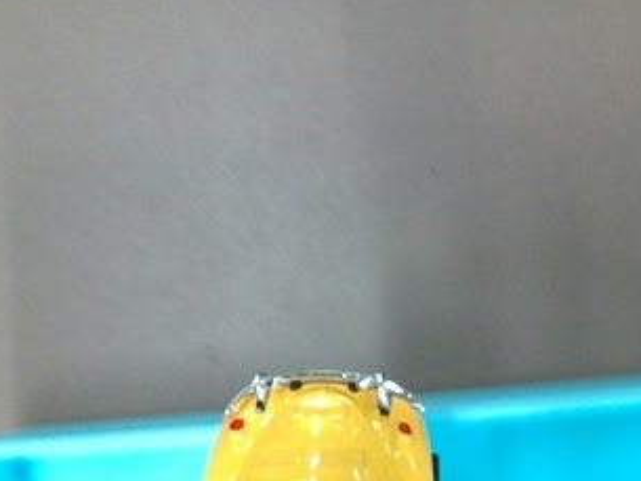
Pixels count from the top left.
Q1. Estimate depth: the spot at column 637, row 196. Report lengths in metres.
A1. Roughly 0.308 metres

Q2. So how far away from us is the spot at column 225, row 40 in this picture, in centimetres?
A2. Roughly 32.4 centimetres

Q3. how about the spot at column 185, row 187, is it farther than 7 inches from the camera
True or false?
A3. True

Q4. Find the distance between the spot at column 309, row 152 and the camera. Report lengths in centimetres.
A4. Roughly 31.9 centimetres

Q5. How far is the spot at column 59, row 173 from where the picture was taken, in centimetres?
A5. Roughly 32.6 centimetres

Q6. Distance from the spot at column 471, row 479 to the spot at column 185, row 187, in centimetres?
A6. Roughly 15.8 centimetres

